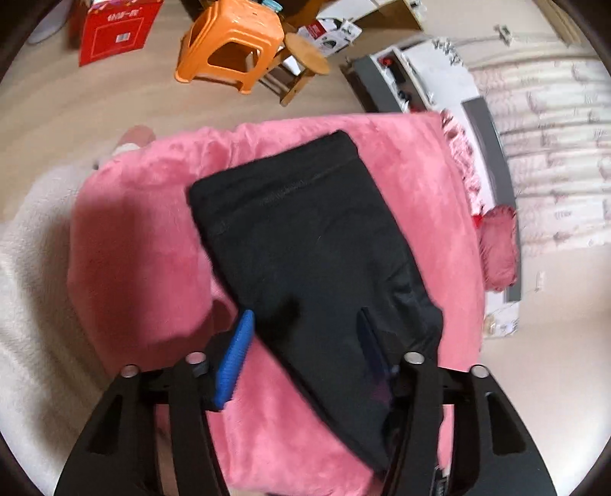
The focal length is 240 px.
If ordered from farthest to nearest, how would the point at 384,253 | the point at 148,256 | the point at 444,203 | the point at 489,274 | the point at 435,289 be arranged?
1. the point at 489,274
2. the point at 444,203
3. the point at 435,289
4. the point at 384,253
5. the point at 148,256

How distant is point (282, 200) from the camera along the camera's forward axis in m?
0.164

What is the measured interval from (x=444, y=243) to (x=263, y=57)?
2.609 ft

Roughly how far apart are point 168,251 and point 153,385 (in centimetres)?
7.4

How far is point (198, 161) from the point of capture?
0.443 ft

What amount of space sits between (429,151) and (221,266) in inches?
28.10

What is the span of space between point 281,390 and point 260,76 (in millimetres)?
917

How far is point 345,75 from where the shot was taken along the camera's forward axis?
1350 millimetres

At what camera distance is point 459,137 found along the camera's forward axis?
1.093 meters

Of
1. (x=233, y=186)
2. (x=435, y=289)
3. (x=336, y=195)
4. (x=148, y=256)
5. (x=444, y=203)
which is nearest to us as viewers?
(x=148, y=256)

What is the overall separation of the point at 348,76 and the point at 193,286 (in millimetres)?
1888

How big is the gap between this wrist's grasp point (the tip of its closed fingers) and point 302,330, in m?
0.038

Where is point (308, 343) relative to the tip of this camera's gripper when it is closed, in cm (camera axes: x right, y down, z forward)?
(0.2, 3.1, 3.4)

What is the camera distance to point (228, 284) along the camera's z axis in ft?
0.456

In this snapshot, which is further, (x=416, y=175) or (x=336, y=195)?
(x=416, y=175)

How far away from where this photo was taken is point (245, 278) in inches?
5.63

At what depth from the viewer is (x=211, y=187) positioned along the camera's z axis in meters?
0.132

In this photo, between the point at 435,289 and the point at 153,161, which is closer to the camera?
the point at 153,161

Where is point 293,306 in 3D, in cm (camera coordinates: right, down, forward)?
(-0.9, 3.6, 16.1)

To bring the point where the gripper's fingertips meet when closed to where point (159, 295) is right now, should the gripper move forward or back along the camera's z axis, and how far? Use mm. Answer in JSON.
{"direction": "back", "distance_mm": 23}

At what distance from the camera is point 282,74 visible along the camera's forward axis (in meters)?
0.826

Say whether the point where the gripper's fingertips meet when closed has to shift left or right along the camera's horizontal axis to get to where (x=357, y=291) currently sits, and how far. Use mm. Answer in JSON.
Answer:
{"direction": "right", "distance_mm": 46}

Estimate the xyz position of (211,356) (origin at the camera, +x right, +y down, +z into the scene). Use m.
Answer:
(-0.035, 0.038, 0.078)

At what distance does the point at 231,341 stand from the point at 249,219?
8.2 centimetres

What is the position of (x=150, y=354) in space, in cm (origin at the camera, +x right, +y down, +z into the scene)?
(-8.3, 5.4, 9.8)

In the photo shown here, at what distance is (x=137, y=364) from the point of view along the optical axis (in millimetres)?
91

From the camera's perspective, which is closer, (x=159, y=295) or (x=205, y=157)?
(x=159, y=295)
